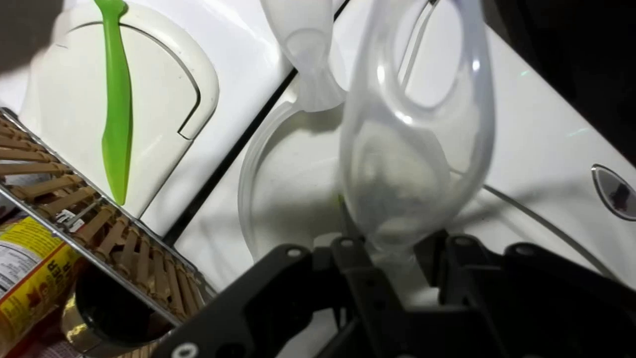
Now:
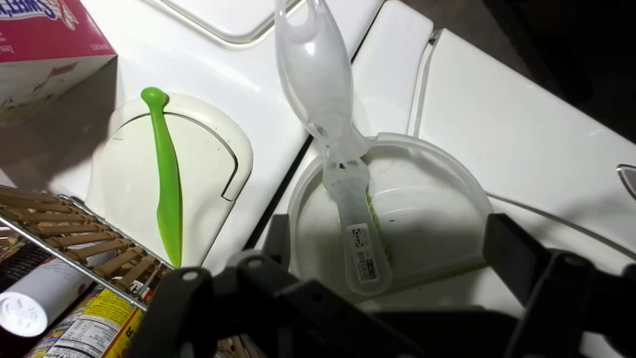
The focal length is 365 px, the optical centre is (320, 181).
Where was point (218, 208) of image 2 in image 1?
[173, 146]
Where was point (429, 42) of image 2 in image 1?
[430, 1]
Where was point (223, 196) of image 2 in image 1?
[180, 132]
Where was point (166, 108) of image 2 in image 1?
[123, 19]
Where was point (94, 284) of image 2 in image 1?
[18, 210]
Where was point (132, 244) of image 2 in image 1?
[70, 172]
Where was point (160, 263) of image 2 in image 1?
[100, 197]
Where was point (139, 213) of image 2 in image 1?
[82, 137]
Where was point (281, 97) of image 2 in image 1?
[259, 30]
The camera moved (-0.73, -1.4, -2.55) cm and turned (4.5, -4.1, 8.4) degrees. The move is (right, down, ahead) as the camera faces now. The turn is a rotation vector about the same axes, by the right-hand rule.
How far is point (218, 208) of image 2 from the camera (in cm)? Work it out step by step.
Match in image 1: (173, 146)
Lens distortion: small
With the camera's turn undone = (173, 146) rotated by (-4.5, 4.1, -8.4) degrees = (201, 195)
Shift in x = 201 − 218 = -17 px
Pixels from centre = 201 − 320 = -119 px
Depth = (focal length × move right − pixels from centre × move ahead) / shift = (365 × (-0.73) − (-119) × (-2.55)) / (-17) = (-266.45 − 303.45) / (-17) = -569.9 / (-17) = 33.5 cm
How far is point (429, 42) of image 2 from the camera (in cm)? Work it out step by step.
Match in image 1: (430, 1)
Lens distortion: small
With the camera's turn undone = (430, 1) rotated by (-4.5, 4.1, -8.4) degrees = (429, 16)
Shift in y = 16 − 42 = -26 px
Pixels from centre = 16 − 181 = -165 px
Depth = (focal length × move down − pixels from centre × move ahead) / shift = (365 × (-1.4) − (-165) × (-2.55)) / (-26) = (-511 − 420.75) / (-26) = -931.75 / (-26) = 35.8 cm
